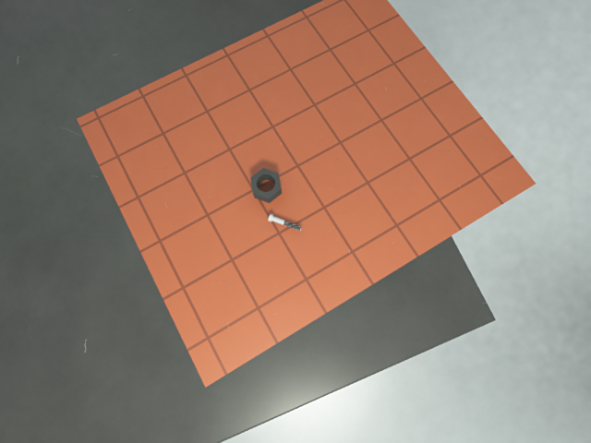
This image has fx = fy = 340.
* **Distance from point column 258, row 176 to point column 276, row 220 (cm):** 5.3 cm
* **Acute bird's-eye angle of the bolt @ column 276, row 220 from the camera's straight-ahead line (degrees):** 69 degrees
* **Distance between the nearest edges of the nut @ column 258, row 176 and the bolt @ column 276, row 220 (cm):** 1.4 cm
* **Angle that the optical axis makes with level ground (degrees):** 76 degrees
